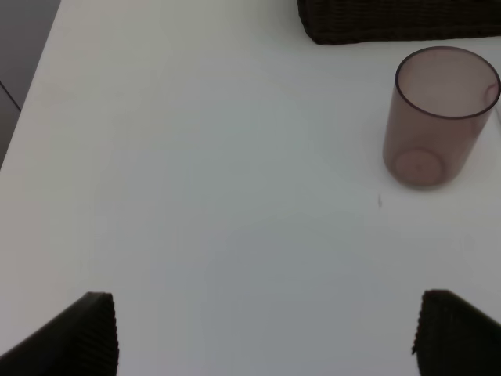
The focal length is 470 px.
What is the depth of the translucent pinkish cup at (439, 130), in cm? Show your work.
True size ~ 10.6 cm
Endpoints: (430, 186), (454, 47)
Size in the image = sqrt((454 - 430)**2 + (186 - 47)**2) = 141 px
Depth = focal length * true size / size in the image = 470 * 10.6 / 141 = 35.3 cm
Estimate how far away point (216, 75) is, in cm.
48.0
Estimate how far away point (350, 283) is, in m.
0.354
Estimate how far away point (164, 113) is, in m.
0.457
